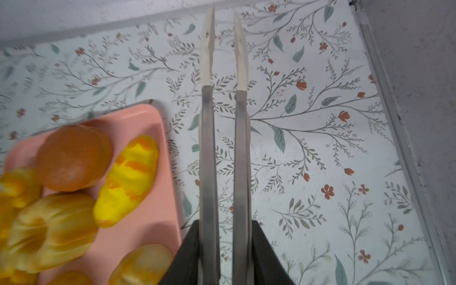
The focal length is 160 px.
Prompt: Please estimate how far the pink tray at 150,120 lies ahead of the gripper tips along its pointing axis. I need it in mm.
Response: about 181 mm

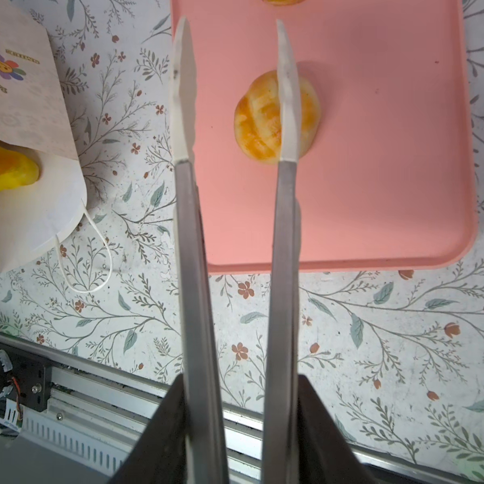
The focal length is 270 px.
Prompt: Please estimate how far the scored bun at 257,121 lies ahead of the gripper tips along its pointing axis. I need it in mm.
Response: about 196 mm

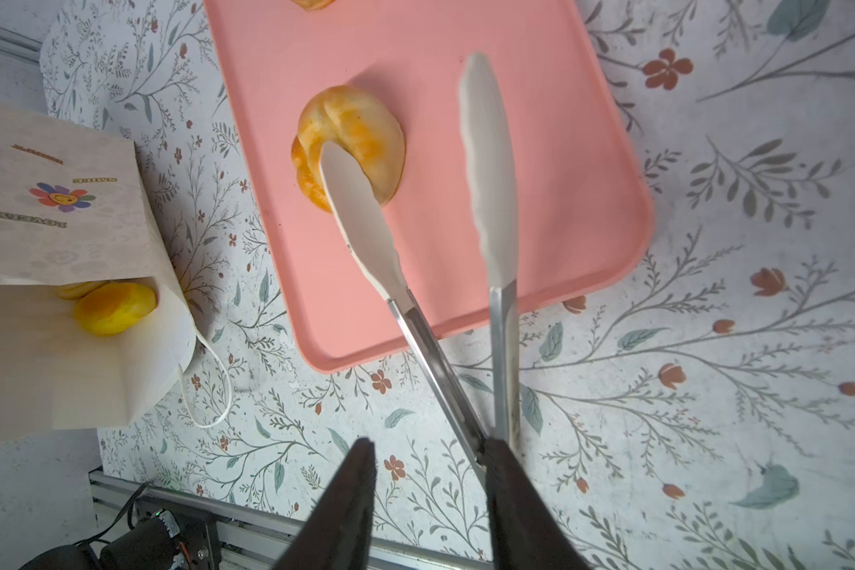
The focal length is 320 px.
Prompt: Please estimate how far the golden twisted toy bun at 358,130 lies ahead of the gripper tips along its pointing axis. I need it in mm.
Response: about 149 mm

